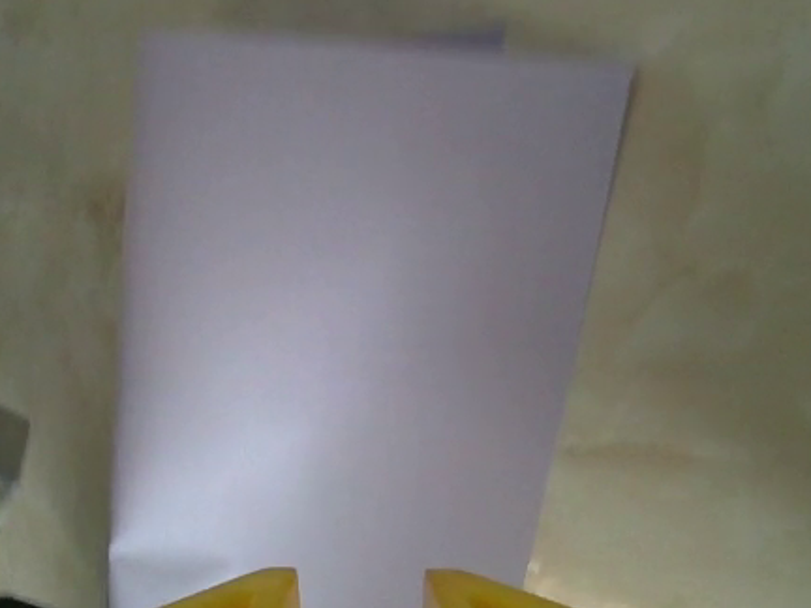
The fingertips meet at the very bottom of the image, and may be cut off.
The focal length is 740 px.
I need the offset from my fingertips to the pale lavender sheet at [365, 224] along my own left/right, up/down and forward/back axes. Reply in plain English.
1 millimeter to the right, 32 millimeters up and 57 millimeters forward in the gripper frame.

